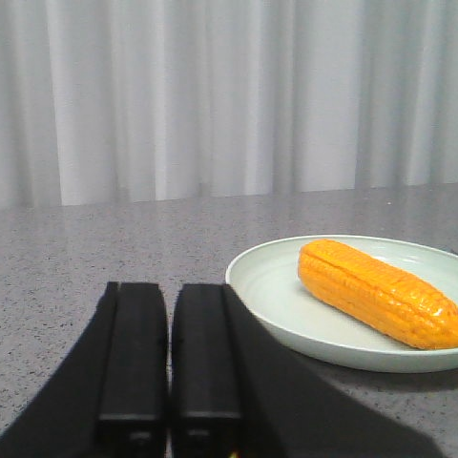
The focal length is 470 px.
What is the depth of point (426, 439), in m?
0.062
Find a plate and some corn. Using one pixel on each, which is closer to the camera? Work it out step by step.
Plate: at (291, 320), depth ≈ 33.5 cm
Corn: at (385, 296), depth ≈ 29.9 cm
Depths: 29.9 < 33.5
Closer to the camera: corn
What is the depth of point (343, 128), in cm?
71.3
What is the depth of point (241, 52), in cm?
67.9
